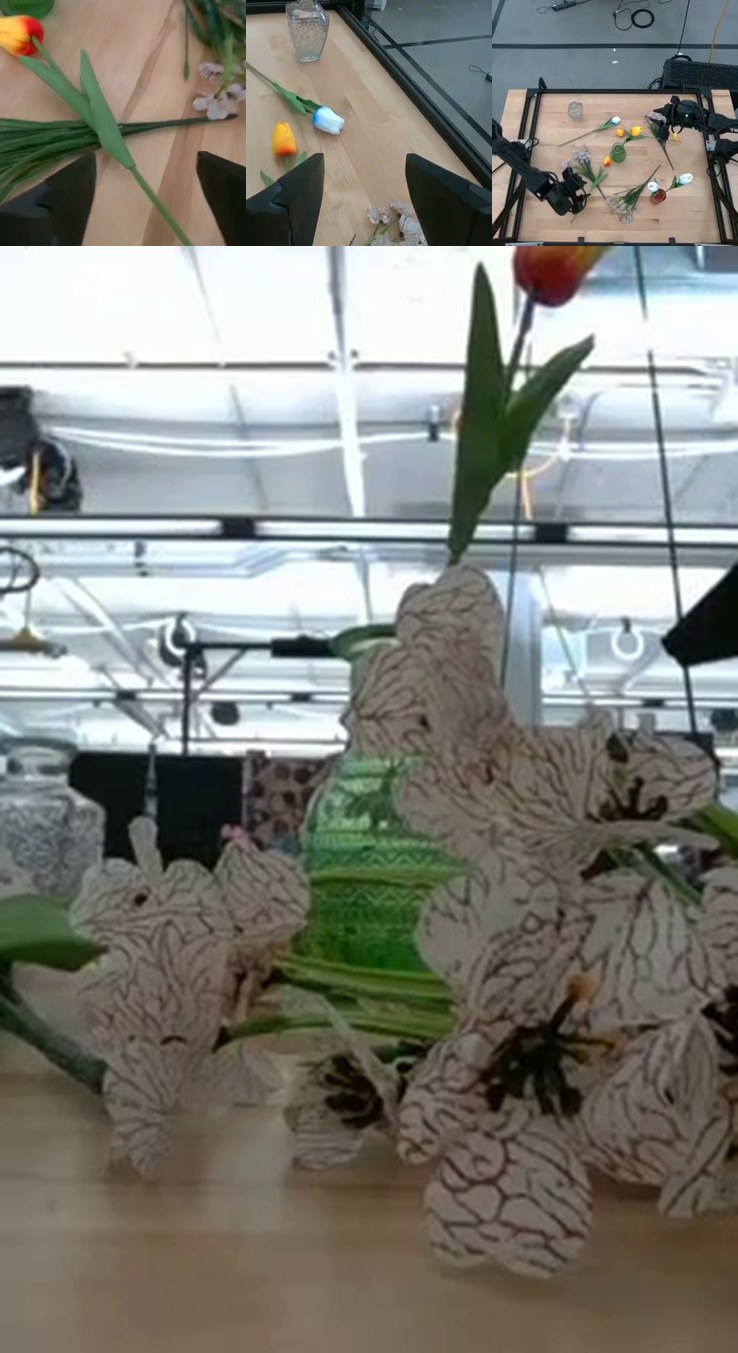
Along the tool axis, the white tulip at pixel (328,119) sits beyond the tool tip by 202 millimeters.
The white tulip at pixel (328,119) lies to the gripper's left.
